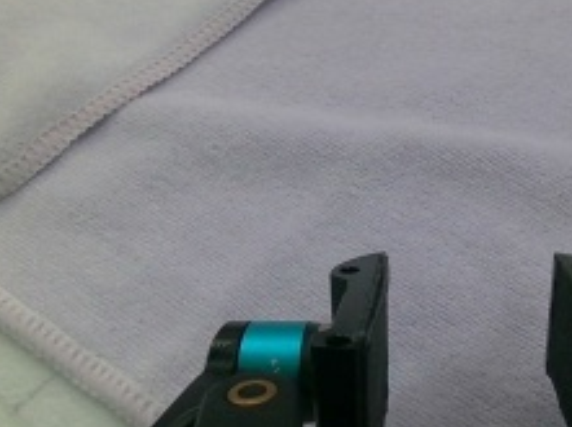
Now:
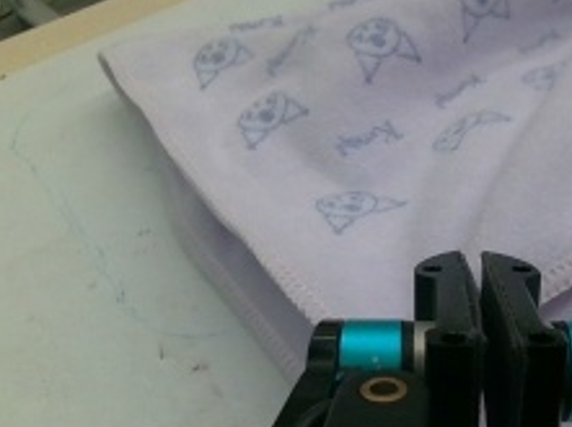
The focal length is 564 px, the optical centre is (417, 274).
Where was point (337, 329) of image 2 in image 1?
on the gripper
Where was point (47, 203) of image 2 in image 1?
out of view
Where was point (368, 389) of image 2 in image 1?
on the gripper
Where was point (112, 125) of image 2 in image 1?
out of view
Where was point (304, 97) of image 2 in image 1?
out of view
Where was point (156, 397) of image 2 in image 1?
out of view
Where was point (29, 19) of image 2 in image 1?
out of view
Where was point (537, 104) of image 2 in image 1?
out of view
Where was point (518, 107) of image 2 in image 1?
out of view
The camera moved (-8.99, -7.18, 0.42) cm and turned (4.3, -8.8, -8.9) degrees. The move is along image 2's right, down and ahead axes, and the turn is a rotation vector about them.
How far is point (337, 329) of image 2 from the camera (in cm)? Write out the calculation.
Same point in image 1: it moves with the camera, so can't triangulate
Depth ≈ 8.7 cm
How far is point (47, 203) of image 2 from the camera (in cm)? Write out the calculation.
Same point in image 1: out of view, so can't triangulate
Depth ≈ 22.3 cm
